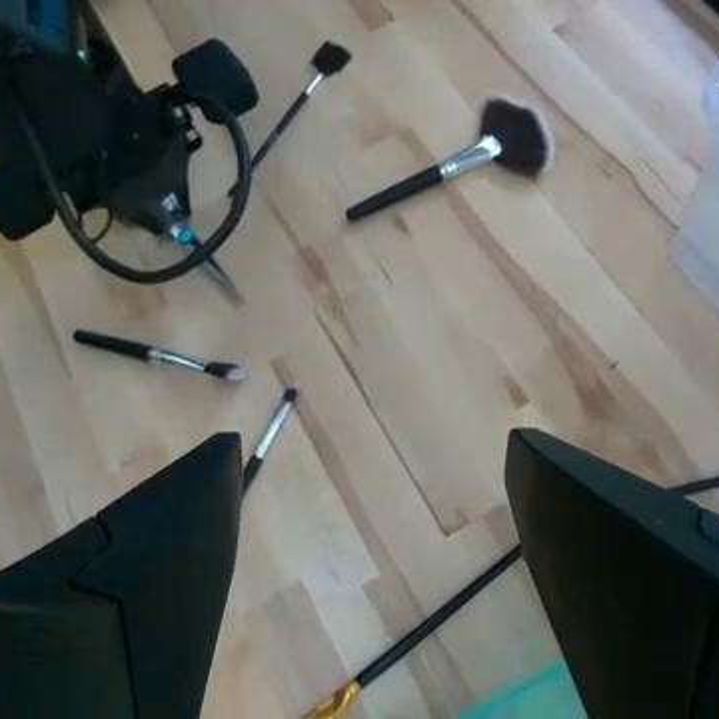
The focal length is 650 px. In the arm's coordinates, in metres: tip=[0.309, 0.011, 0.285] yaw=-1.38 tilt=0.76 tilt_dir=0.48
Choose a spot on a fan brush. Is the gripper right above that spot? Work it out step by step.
Fan brush: at (516, 140)
Spot straight below the gripper: (474, 563)
Error right in the picture ≈ 0.049 m
Error up in the picture ≈ 0.282 m
Picture right, in the arm's axes = (cos(yaw), sin(yaw)) = (cos(-1.38), sin(-1.38)) = (0.190, -0.982)
Picture up, in the arm's axes = (-sin(yaw), cos(yaw)) = (0.982, 0.190)
Move = error right · picture right + error up · picture up = 0.049 · (0.190, -0.982) + 0.282 · (0.982, 0.190) = (0.286, 0.005) m
New position = tip + move = (0.309, 0.011) + (0.286, 0.005) = (0.595, 0.016) m
Length of the move = √(0.286² + 0.005²) = 0.286 m
Lined up (within 0.02 m)? 0.286 ≥ 0.02, so no
